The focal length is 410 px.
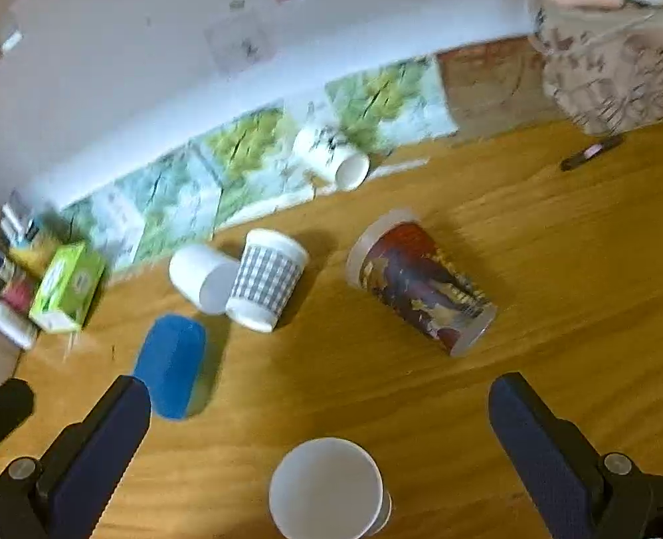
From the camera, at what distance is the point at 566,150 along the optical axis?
434mm

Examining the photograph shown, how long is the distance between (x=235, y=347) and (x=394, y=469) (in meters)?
0.212

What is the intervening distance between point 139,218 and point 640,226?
723 mm

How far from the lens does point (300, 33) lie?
454 millimetres

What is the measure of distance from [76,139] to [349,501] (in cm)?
60.7

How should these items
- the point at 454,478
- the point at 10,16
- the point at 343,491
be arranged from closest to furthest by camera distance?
the point at 343,491
the point at 454,478
the point at 10,16

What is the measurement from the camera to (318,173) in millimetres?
512

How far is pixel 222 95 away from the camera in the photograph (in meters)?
0.507

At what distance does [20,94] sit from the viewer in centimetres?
44.3

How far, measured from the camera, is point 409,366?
34.3cm

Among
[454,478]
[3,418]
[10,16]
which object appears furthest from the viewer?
[10,16]

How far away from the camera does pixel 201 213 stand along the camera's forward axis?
23.77 inches

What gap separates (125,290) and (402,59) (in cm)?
51.0

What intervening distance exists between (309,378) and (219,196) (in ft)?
1.177

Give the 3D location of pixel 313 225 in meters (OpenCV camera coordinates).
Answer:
(-0.022, -0.053, 0.498)

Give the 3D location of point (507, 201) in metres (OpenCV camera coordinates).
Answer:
(0.194, -0.073, 0.418)

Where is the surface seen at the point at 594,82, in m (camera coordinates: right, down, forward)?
(0.315, -0.218, 0.376)

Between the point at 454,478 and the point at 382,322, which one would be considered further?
the point at 382,322

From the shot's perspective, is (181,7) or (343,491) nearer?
(343,491)

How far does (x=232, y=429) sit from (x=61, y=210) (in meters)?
0.529

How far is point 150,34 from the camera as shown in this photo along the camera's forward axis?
1.398ft

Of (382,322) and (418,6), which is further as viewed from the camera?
(418,6)

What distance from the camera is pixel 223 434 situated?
0.358 meters
